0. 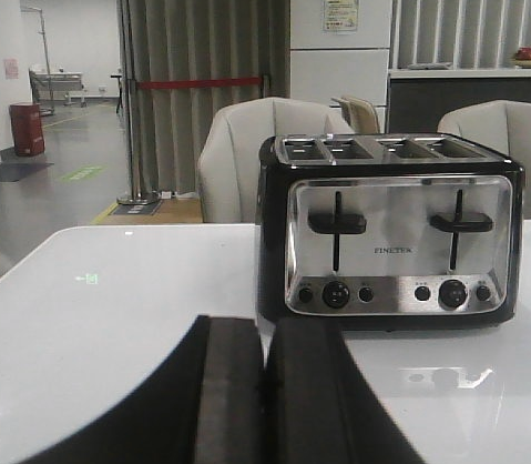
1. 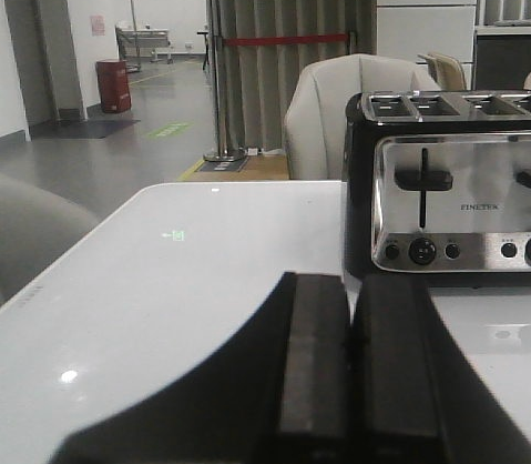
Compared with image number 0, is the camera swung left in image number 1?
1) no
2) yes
2
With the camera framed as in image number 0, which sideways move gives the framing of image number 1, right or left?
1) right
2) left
2
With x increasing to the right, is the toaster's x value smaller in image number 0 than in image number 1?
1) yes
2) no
1
